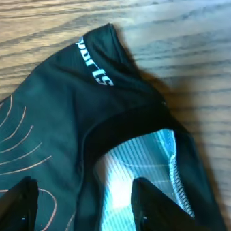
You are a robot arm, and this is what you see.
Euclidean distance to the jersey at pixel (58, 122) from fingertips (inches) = 3.4
